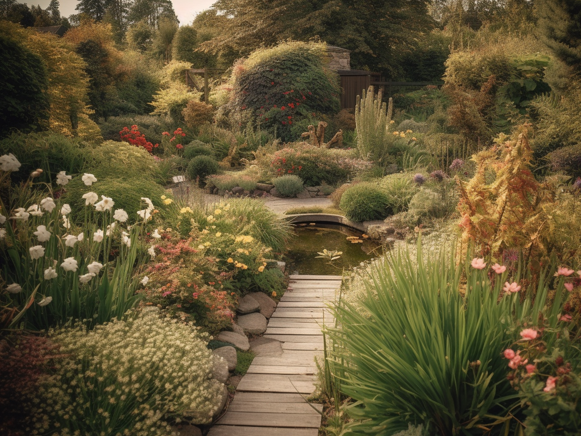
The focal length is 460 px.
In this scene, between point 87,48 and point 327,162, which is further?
point 87,48

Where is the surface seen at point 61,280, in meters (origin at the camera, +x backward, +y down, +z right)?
(-2.76, 0.37, -1.35)

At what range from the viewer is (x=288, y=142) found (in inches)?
490

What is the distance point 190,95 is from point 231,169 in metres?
5.50

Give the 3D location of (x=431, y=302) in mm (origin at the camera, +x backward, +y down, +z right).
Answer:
(-2112, 396, 665)

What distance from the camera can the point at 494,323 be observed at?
1.98 metres

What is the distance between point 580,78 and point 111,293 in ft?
30.9

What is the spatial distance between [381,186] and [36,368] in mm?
6274

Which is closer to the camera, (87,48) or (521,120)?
(521,120)

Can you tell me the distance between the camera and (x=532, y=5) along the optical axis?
64.7 feet

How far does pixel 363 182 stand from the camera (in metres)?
8.06

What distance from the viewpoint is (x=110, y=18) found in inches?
1353

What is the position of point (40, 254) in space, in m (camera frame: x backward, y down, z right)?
(-2.52, 0.19, -1.34)

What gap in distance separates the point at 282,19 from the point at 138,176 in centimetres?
1531

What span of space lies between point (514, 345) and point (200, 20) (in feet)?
103

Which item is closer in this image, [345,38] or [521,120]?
[521,120]

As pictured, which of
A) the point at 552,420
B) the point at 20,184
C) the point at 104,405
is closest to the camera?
the point at 552,420

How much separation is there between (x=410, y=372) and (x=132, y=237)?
226 cm

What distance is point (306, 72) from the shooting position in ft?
42.9

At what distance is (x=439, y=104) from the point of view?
527 inches

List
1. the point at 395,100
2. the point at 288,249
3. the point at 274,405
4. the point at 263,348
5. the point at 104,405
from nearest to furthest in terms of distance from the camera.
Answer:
the point at 104,405, the point at 274,405, the point at 263,348, the point at 288,249, the point at 395,100

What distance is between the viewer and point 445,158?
8.77 m

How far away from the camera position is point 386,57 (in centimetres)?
1921
